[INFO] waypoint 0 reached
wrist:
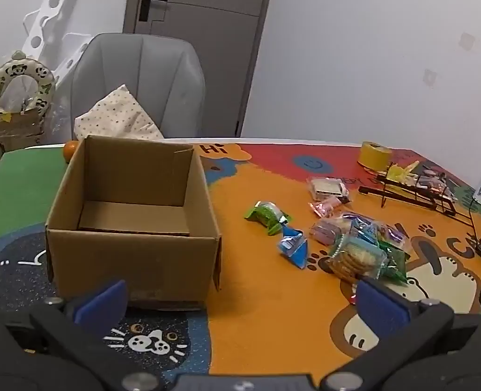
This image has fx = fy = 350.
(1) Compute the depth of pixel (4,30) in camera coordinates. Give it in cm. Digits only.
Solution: 147.1
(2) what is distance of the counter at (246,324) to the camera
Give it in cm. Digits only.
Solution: 35.1
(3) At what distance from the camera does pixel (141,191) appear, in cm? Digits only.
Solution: 48.2
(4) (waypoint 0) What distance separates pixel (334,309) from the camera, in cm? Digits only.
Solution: 39.1
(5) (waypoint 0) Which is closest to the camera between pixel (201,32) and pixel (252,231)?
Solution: pixel (252,231)
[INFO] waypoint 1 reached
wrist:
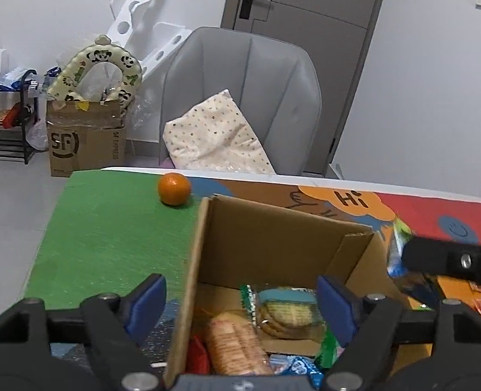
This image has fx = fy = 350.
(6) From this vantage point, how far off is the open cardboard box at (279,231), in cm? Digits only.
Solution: 29.8
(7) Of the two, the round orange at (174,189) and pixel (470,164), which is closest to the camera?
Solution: round orange at (174,189)
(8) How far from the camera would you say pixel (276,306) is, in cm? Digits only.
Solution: 29.2
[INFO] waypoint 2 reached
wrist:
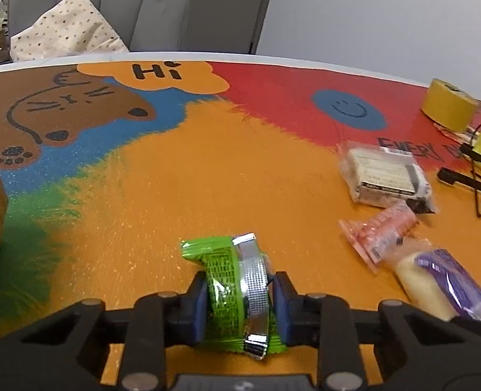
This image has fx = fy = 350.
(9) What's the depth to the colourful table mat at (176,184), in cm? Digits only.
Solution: 23.4
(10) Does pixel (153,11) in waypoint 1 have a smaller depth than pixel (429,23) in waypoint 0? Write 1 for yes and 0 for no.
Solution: 0
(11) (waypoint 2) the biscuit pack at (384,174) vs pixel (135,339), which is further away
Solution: biscuit pack at (384,174)
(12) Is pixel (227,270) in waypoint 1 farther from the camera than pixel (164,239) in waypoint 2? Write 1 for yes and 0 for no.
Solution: 1
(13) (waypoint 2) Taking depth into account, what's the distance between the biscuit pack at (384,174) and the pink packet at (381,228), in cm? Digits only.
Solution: 5.6
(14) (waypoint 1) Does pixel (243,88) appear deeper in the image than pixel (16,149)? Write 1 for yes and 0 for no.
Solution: 0
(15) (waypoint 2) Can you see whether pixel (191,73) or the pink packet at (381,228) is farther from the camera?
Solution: pixel (191,73)
